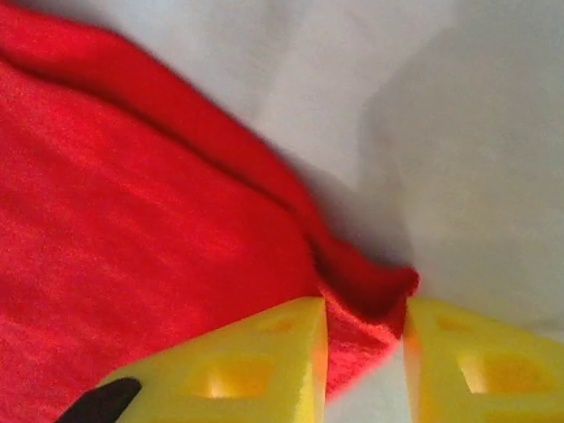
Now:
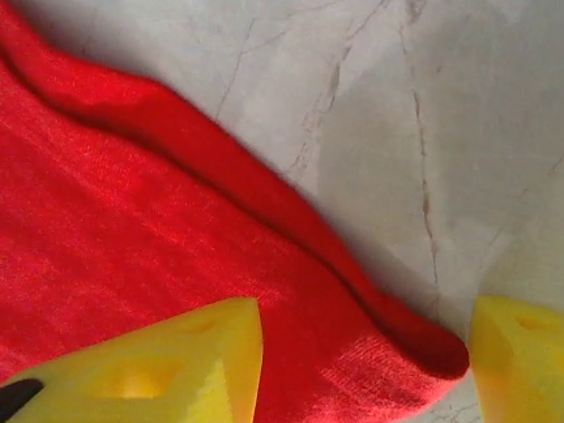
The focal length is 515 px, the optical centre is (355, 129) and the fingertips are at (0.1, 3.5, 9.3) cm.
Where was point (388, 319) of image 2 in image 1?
[344, 267]
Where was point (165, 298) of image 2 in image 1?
[143, 257]
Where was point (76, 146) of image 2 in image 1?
[42, 105]
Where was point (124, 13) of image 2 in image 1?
out of view
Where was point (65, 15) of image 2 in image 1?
out of view
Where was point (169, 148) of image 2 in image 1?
[130, 101]
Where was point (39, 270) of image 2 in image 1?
[29, 240]
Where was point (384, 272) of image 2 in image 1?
[337, 207]
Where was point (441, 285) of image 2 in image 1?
[396, 218]
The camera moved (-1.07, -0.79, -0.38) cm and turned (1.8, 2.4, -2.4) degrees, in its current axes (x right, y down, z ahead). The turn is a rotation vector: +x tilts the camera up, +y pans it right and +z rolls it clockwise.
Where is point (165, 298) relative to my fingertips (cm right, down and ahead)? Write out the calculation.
Same point in image 1: (143, 257)
Lens distortion: small
Corrected for the turn = (143, 257) rotated by (-1.8, -2.4, 2.4) degrees = (110, 267)
Shift in x = 110 - 165 = -55 px
Pixels from centre = 110 - 355 = -245 px
Depth = (focal length * move right - pixels from centre * move ahead) / shift = (515 * (-1.07) - (-245) * (-0.38)) / (-55) = (-551.05 - 93.1) / (-55) = -644.15 / (-55) = 11.7 cm
Right of the camera = (x - centre x) * depth / focal length = (165 - 355) * 11.7 / 515 = -4.3 cm
Down from the camera = (y - centre y) * depth / focal length = (298 - 129) * 11.7 / 515 = 3.8 cm
Offset = (right, down, depth) - fingertips = (-4.3, 3.8, 11.7) - (0.1, 3.5, 9.3) = (-4.4, 0.3, 2.4) cm
Would closing now pinch that exact spot? no
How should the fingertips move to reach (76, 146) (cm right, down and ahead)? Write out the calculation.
Same point in image 1: (42, 105)
Lens distortion: small
Corrected for the turn = (42, 105) rotated by (-1.8, -2.4, 2.4) degrees = (13, 107)
Shift in x = 13 - 76 = -63 px
Pixels from centre = 13 - 355 = -342 px
Depth = (focal length * move right - pixels from centre * move ahead) / shift = (515 * (-1.07) - (-342) * (-0.38)) / (-63) = (-551.05 - 129.96) / (-63) = -681.01 / (-63) = 10.8 cm
Right of the camera = (x - centre x) * depth / focal length = (76 - 355) * 10.8 / 515 = -5.9 cm
Down from the camera = (y - centre y) * depth / focal length = (146 - 129) * 10.8 / 515 = 0.4 cm
Offset = (right, down, depth) - fingertips = (-5.9, 0.4, 10.8) - (0.1, 3.5, 9.3) = (-6.0, -3.1, 1.5) cm
Would closing now pinch that exact spot? no
